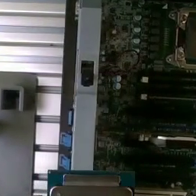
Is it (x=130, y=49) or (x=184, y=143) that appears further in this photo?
(x=130, y=49)

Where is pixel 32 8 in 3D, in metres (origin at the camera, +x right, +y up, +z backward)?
(-0.087, 0.118, -0.400)

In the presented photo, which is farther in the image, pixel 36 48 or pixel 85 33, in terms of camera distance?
pixel 36 48

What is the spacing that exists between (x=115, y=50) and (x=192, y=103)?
11.9 centimetres

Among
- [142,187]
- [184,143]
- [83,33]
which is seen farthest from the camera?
[142,187]

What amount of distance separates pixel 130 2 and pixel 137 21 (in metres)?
0.03

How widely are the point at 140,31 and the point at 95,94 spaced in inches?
7.29

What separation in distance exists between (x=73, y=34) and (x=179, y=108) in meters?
0.16

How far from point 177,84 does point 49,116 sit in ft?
0.55

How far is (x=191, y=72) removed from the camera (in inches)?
15.60

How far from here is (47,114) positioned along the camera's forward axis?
1.310ft

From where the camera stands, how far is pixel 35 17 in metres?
0.40

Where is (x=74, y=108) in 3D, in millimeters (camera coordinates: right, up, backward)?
(-19, -8, -242)

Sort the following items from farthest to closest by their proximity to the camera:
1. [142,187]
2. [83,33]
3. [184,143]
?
1. [142,187]
2. [184,143]
3. [83,33]

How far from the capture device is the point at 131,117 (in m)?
0.39

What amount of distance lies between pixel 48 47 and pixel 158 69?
0.14 metres

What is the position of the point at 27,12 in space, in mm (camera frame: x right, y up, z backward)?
(-94, 113, -400)

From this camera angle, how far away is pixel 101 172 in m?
0.16

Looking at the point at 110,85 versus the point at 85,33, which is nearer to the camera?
the point at 85,33

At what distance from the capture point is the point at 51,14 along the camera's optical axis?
40.2cm

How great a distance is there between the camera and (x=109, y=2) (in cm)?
39.1

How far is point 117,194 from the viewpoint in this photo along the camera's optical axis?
154 millimetres

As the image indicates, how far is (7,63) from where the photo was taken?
0.40 metres
